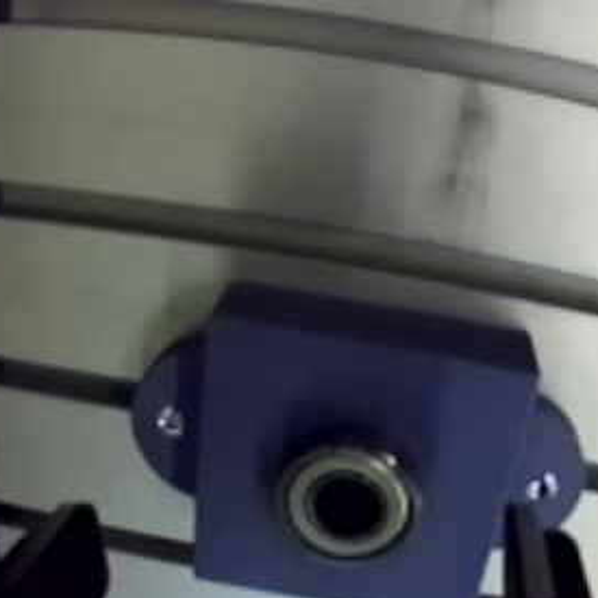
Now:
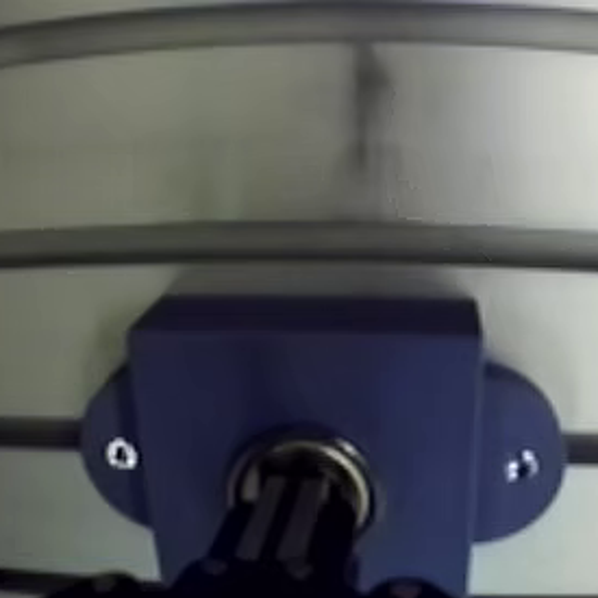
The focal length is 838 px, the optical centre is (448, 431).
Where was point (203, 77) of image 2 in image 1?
[315, 82]
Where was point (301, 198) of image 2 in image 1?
[387, 214]
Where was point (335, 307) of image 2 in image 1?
[404, 321]
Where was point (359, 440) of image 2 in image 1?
[411, 447]
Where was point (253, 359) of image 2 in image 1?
[326, 360]
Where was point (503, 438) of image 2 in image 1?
[534, 462]
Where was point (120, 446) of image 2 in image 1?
[170, 414]
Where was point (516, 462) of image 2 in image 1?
[538, 482]
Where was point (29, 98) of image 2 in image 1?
[136, 67]
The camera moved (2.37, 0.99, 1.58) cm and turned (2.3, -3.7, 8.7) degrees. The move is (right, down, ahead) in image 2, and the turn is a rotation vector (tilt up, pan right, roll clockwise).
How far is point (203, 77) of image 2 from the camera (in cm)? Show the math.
Match in image 1: (315, 82)
Lens distortion: too large to triangulate
Estimated depth ≈ 16.5 cm
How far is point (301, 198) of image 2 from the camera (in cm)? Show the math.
Match in image 1: (387, 214)
Lens distortion: too large to triangulate
Estimated depth ≈ 17.7 cm
